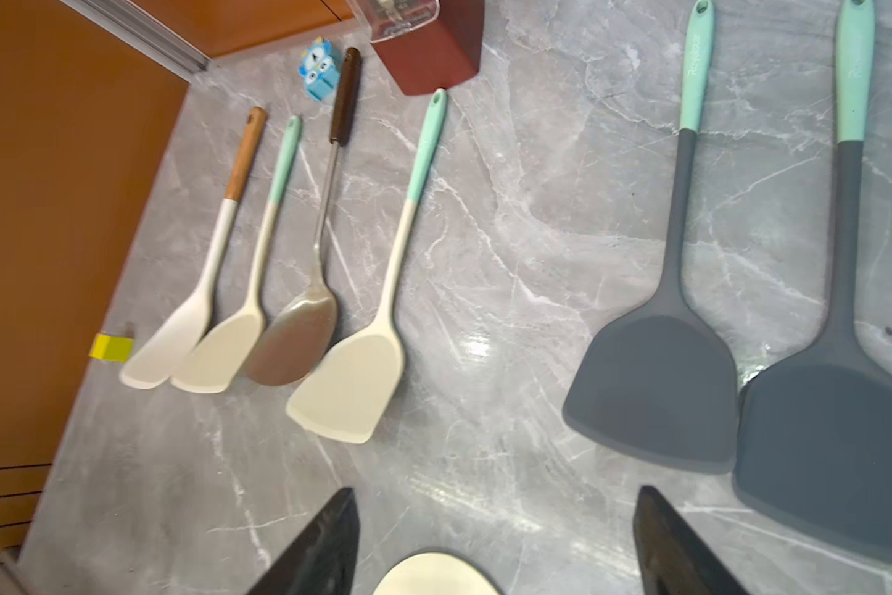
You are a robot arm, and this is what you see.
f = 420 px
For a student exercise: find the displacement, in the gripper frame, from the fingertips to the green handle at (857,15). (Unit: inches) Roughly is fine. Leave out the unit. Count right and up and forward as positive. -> 9, 4, 10
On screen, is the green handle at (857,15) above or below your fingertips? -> above
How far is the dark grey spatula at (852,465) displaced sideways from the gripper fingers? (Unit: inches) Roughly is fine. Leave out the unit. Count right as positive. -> 7
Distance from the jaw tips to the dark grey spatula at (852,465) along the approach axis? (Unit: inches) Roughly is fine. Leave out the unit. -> 3
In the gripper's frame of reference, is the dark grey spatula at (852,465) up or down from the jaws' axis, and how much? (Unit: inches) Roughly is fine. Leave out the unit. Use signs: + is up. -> -3
